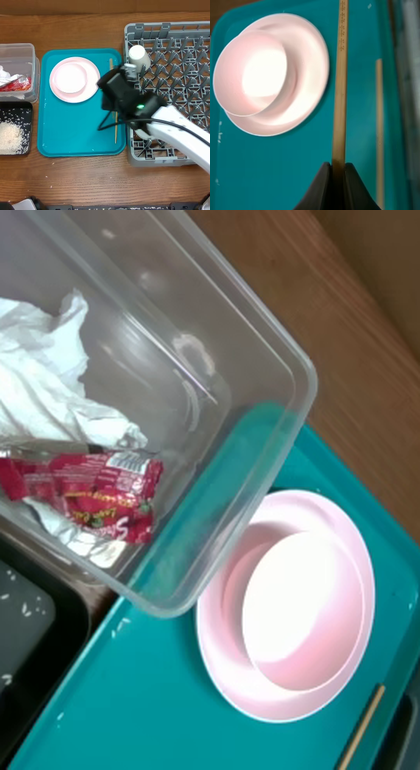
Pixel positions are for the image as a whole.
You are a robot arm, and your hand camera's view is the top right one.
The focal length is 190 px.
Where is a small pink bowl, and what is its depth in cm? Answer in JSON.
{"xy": [251, 73], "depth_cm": 30.6}
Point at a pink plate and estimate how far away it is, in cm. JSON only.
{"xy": [311, 69], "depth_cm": 28.1}
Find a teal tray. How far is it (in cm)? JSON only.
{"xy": [268, 169], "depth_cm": 28.2}
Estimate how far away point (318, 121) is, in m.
0.271
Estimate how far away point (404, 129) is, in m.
0.230
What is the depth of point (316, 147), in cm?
26.6
